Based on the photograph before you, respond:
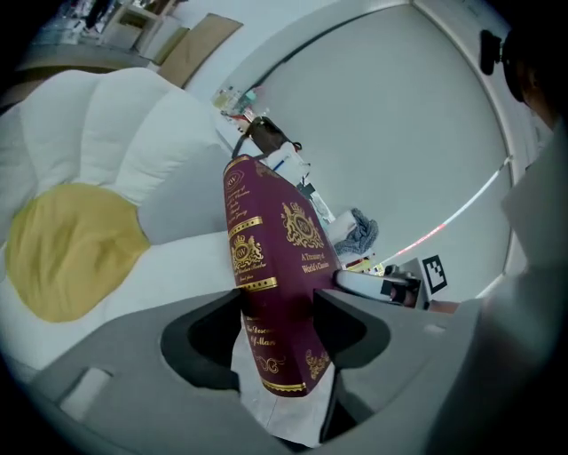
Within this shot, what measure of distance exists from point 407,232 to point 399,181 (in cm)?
40.9

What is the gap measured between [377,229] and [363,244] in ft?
0.47

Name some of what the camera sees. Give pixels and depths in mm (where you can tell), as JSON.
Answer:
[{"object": "book", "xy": [274, 259], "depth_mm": 96}, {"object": "sofa", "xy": [80, 250]}]

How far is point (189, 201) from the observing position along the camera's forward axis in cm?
30.8

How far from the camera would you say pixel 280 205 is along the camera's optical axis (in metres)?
0.12

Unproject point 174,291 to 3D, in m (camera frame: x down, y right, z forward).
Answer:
(0.137, -0.225, 0.214)

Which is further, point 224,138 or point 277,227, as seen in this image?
point 224,138

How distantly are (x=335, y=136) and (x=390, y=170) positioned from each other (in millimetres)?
441

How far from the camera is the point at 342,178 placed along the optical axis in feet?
2.84

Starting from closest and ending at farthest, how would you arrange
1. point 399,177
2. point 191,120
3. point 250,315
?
point 250,315, point 191,120, point 399,177

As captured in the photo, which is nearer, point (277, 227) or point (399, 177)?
point (277, 227)

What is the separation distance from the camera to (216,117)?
0.70 m

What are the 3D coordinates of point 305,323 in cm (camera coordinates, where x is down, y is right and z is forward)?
(8.0, 1.8, 9.3)

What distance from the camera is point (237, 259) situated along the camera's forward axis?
0.10 meters

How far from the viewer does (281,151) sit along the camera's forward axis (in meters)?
0.71

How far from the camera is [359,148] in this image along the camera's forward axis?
2.501ft

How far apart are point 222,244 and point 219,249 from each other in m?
0.01

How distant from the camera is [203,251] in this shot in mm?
287
